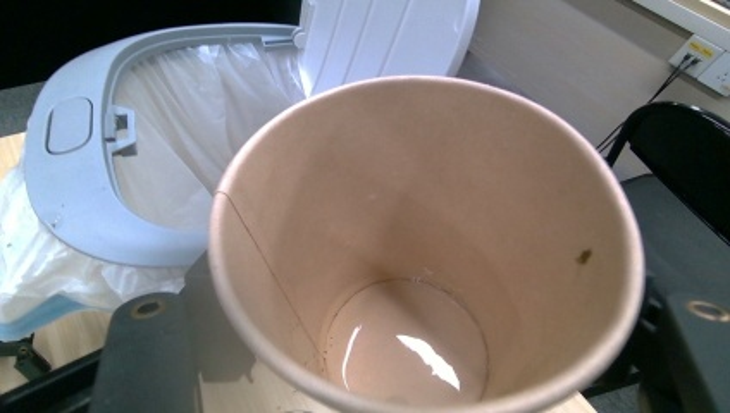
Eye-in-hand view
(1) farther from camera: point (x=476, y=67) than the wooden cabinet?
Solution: No wooden cabinet in view
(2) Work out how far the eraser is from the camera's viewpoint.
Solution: Can't see any eraser
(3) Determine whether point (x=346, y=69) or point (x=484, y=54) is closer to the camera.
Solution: Point (x=346, y=69)
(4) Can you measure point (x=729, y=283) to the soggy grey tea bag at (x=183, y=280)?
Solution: Not in view
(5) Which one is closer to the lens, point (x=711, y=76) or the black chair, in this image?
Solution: The black chair
